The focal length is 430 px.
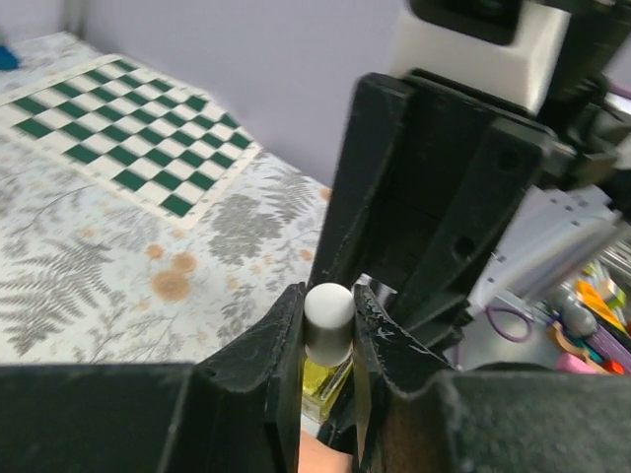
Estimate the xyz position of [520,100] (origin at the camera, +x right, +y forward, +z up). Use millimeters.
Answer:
(75, 151, 50)

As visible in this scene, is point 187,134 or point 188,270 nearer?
point 188,270

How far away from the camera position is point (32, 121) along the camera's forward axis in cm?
61.6

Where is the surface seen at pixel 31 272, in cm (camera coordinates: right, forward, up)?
(-30.6, 46.7, -3.9)

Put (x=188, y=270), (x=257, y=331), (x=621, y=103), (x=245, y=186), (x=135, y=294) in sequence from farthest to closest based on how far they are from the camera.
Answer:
(x=245, y=186)
(x=188, y=270)
(x=135, y=294)
(x=621, y=103)
(x=257, y=331)

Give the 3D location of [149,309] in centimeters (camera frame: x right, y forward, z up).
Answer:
(-19.0, 49.2, -8.4)

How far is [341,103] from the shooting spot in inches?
29.90

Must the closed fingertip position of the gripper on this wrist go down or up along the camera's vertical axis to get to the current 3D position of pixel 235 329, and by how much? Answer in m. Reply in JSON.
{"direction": "down", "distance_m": 0.093}

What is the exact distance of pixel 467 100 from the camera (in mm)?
149

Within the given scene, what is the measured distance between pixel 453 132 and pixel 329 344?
3.57 inches

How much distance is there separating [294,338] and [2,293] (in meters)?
0.47

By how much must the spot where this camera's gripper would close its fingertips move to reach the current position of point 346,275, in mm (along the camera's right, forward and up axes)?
(8, 24, 4)

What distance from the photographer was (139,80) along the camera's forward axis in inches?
31.22

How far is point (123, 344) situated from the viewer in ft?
1.49

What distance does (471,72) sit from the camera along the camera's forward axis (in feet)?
0.51

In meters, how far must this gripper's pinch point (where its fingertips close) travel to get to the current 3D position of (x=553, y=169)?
0.09

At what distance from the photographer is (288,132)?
0.82 meters

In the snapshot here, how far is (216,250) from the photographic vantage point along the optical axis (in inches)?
23.36

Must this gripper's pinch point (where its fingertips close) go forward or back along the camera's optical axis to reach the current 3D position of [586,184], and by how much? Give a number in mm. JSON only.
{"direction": "forward", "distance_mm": 109}

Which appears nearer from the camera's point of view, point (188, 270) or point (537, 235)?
point (537, 235)

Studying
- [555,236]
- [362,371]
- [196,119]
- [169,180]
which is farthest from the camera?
[196,119]

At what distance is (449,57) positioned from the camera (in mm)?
157

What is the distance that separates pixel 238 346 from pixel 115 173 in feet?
1.97

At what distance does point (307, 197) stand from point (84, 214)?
0.35 m

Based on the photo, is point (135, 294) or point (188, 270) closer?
point (135, 294)

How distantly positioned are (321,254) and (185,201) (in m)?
0.51

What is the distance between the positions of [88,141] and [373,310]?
0.65 metres
